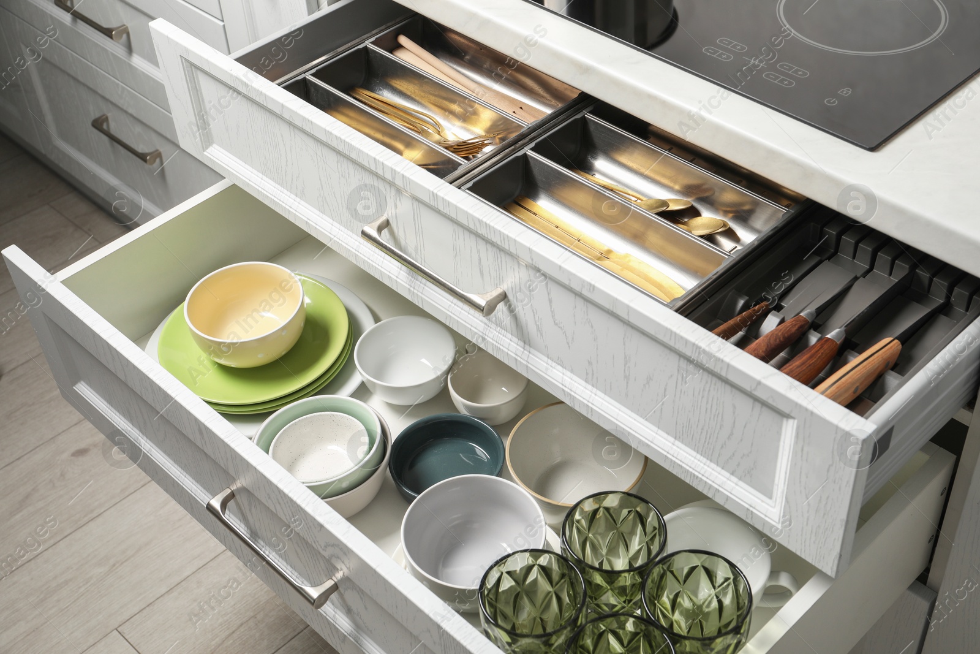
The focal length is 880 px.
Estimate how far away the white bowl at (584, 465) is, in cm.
105.5
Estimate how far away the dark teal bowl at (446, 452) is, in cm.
105.8
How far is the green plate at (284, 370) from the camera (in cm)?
113.3
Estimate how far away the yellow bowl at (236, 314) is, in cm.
116.8
